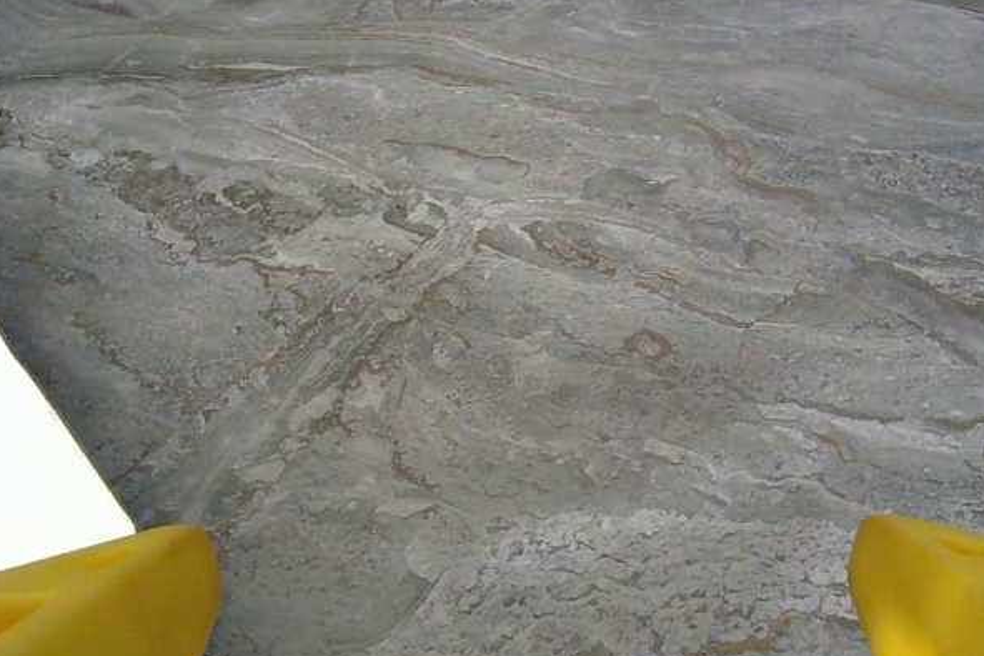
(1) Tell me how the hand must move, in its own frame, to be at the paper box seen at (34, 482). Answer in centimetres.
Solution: Left by 13.7 centimetres; down by 4.7 centimetres; forward by 7.1 centimetres
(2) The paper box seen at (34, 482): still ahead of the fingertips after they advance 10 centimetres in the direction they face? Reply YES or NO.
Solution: NO
